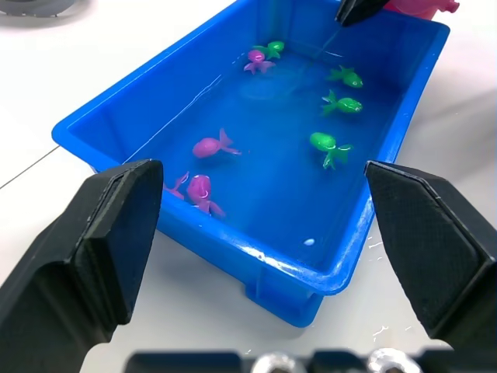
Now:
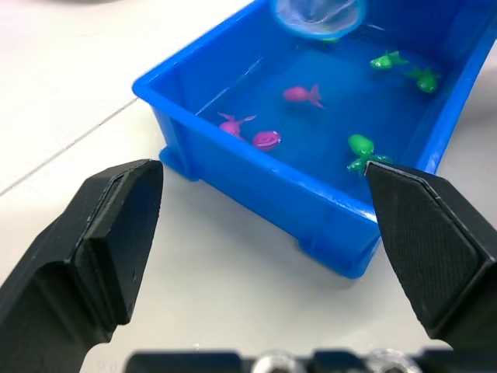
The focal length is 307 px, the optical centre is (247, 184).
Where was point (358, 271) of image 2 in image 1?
[307, 319]
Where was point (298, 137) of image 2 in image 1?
[246, 170]
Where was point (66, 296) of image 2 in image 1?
on the gripper
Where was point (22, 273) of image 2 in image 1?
on the gripper
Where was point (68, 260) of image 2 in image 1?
on the gripper
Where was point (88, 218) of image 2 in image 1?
on the gripper
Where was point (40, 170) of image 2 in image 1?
out of view
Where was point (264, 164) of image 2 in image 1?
[191, 217]
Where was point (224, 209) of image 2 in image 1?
[167, 253]
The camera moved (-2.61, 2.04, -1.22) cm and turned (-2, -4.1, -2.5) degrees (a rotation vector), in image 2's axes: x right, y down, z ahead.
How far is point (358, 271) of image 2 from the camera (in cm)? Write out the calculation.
In image 1: (307, 319)
Lens distortion: small
Corrected for the turn = (307, 319) rotated by (2, 4.1, 2.5) degrees = (323, 311)
Parallax in y = 311 - 271 = 40 px
Pixels from centre = 311 - 184 = 127 px
Depth = (focal length × move down - pixels from centre × move ahead) / parallax = (307 × 2.04 - 127 × (-1.22)) / 40 = (626.28 - (-154.94)) / 40 = 781.22 / 40 = 19.5 cm
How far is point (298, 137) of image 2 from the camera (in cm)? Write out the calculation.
In image 1: (246, 170)
Lens distortion: small
Corrected for the turn = (246, 170) rotated by (2, 4.1, 2.5) degrees = (269, 160)
Parallax in x = 269 - 298 = -29 px
Pixels from centre = 269 - 247 = 22 px
Depth = (focal length × move right - pixels from centre × move ahead) / parallax = (307 × (-2.61) - 22 × (-1.22)) / (-29) = (-801.27 - (-26.84)) / (-29) = -774.43 / (-29) = 26.7 cm
